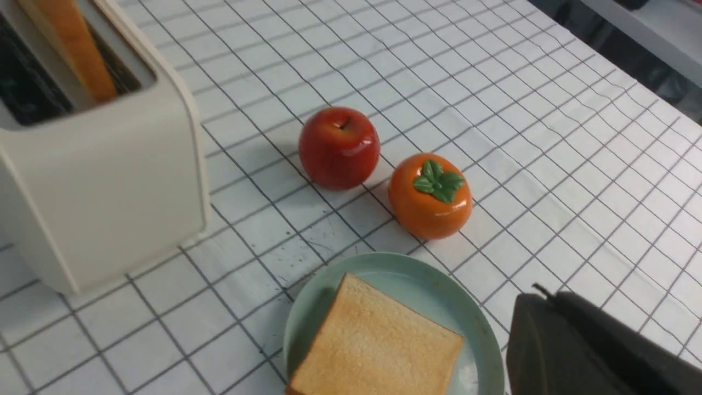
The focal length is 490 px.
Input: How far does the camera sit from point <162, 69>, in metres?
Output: About 0.299 m.
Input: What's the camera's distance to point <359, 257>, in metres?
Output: About 0.448 m.
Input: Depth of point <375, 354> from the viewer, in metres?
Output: About 0.368 m.
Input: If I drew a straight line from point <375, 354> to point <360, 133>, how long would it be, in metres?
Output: About 0.198 m.
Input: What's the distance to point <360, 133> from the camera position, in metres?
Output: About 0.457 m.
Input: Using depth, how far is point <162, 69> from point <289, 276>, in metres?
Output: About 0.211 m.
